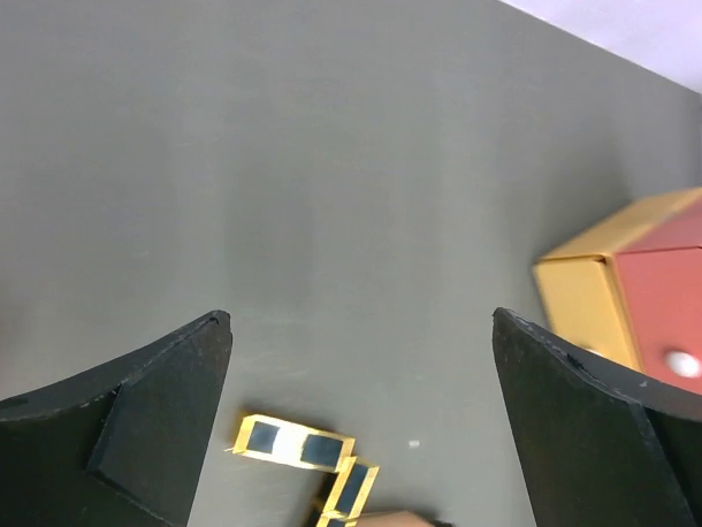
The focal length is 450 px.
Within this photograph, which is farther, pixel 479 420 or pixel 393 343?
pixel 479 420

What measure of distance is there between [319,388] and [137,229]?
157 millimetres

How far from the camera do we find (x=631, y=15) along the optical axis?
456 mm

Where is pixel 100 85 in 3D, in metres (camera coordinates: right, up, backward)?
(-0.144, 0.102, -0.256)

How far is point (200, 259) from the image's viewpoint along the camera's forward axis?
279 millimetres

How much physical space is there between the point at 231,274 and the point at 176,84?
122mm

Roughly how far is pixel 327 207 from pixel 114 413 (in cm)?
25.3

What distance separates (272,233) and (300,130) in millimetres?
76

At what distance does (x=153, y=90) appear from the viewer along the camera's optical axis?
27.0 centimetres

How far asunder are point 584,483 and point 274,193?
10.03 inches

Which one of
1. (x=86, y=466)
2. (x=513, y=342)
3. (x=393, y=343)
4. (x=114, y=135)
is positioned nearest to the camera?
(x=86, y=466)

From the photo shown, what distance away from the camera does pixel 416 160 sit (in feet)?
1.196

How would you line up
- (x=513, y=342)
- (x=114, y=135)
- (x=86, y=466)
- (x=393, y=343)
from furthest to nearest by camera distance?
(x=393, y=343) > (x=114, y=135) > (x=513, y=342) > (x=86, y=466)

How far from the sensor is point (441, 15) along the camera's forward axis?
0.386 m

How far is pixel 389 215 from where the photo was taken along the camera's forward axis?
1.148 ft

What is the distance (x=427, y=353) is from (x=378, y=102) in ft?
0.664

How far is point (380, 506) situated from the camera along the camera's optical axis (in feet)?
1.093

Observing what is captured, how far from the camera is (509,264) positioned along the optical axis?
0.412 m

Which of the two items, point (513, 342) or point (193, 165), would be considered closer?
point (513, 342)

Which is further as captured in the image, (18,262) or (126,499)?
(18,262)

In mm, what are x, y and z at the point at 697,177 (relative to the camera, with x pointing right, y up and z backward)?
(477, 118, -604)

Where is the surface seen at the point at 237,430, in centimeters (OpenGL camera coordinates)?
(-7.2, -10.6, -28.5)

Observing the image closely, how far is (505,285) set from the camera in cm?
40.9
